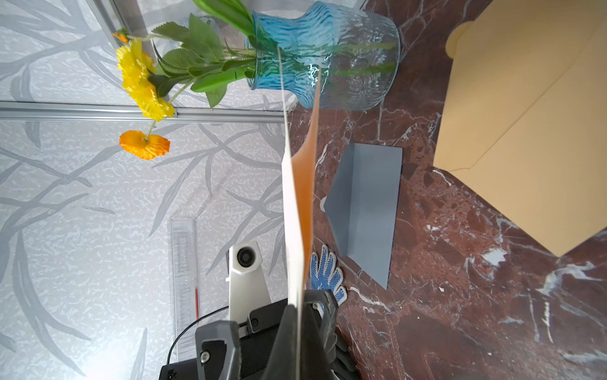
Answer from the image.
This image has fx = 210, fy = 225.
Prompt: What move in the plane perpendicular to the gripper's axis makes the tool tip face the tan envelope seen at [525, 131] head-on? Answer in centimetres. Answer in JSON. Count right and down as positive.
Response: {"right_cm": 19.7, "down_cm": -4.9}

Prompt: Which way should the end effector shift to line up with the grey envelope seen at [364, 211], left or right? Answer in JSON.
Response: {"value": "right"}

